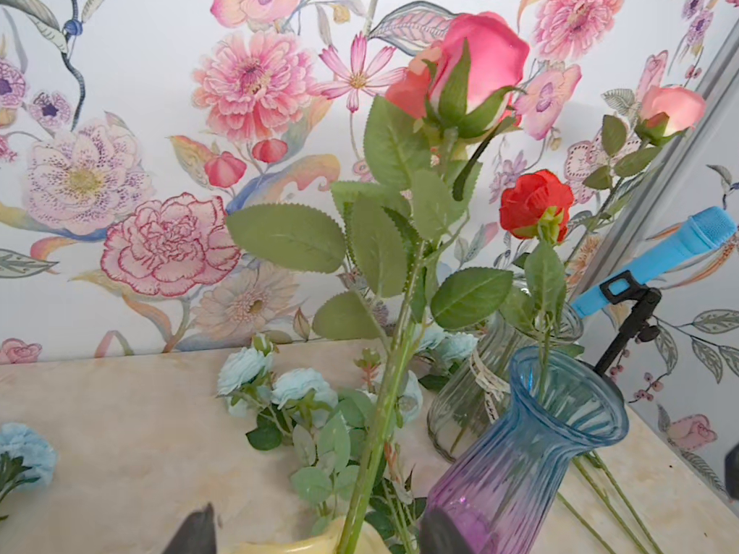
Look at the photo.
Q: Suppose a toy car drives from the purple-blue vase straight to the photo's left side. Does it have to cross the middle of the photo?
1: no 2: yes
A: 2: yes
Q: If a person has spotted the blue carnation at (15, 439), is looking leftward in the picture the right advice for finding the purple-blue vase?
1: no 2: yes
A: 1: no
Q: Would moving the gripper left in the camera's view bring it closer to the blue carnation?
1: no 2: yes
A: 2: yes
